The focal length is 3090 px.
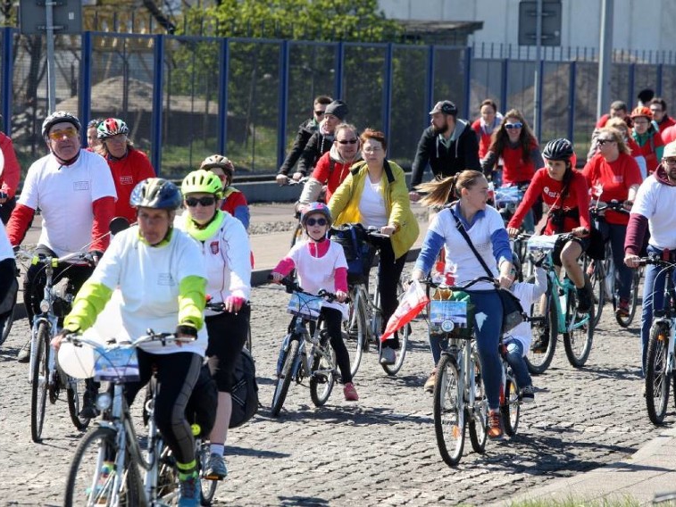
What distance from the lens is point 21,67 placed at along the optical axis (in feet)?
135

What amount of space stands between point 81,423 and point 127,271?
5.18 metres

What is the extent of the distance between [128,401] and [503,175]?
19418 millimetres

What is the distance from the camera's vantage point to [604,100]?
4686 cm

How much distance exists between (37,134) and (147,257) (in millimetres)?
28821

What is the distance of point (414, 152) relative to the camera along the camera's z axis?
55338mm

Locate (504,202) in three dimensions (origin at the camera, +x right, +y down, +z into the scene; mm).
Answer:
(1616, -500, 30072)

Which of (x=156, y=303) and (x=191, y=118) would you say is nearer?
(x=156, y=303)

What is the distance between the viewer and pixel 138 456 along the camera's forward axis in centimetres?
1258

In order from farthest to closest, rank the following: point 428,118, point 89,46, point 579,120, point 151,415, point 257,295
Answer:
1. point 579,120
2. point 428,118
3. point 89,46
4. point 257,295
5. point 151,415

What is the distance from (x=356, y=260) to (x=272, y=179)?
26809 millimetres

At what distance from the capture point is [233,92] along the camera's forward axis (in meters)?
47.9

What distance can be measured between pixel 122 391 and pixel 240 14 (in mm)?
44696

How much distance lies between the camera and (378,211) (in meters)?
22.8

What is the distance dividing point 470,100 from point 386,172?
3574 cm

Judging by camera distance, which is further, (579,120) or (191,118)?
(579,120)

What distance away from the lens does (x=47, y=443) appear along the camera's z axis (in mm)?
17288

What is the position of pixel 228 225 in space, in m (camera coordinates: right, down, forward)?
(-0.54, -0.14, 15.26)

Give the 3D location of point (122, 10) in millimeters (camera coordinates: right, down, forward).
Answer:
(-4021, -4547, 57767)

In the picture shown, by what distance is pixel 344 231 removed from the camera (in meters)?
22.3

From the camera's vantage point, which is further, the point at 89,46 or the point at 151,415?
the point at 89,46

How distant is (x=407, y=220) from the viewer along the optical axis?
74.2 ft

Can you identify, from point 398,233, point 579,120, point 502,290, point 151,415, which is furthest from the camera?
point 579,120
